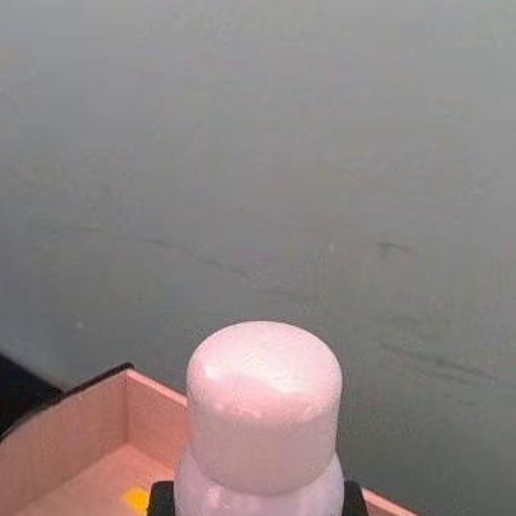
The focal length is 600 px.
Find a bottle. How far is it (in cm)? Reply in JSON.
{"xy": [259, 475], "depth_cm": 12.6}
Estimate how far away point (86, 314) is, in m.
0.527
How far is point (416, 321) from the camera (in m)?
0.333
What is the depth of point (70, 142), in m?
0.461
